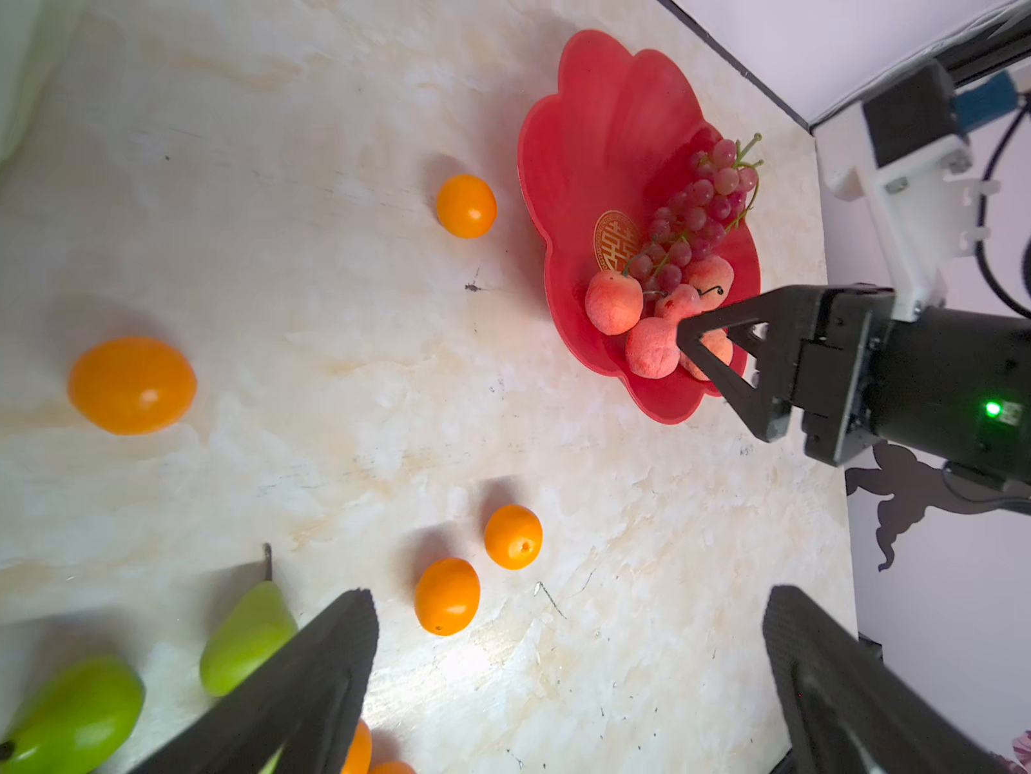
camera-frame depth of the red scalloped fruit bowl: 337 mm
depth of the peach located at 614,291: 288 mm
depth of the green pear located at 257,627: 164 mm
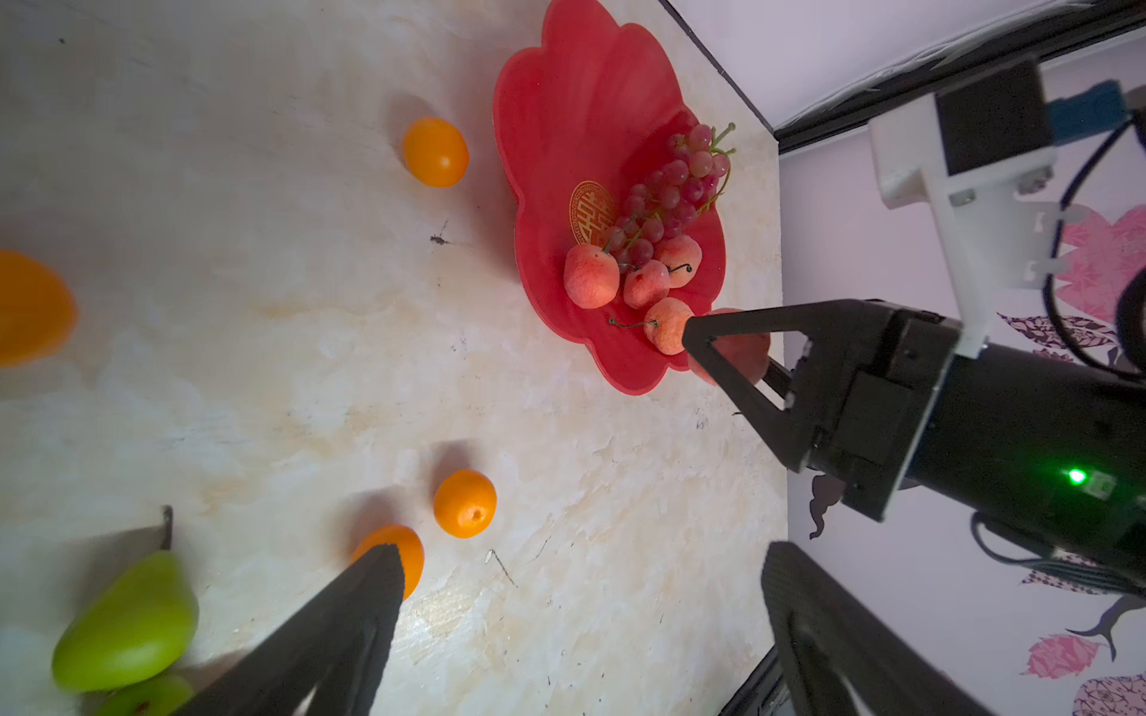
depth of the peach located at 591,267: 266 mm
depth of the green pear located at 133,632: 125 mm
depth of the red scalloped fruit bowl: 315 mm
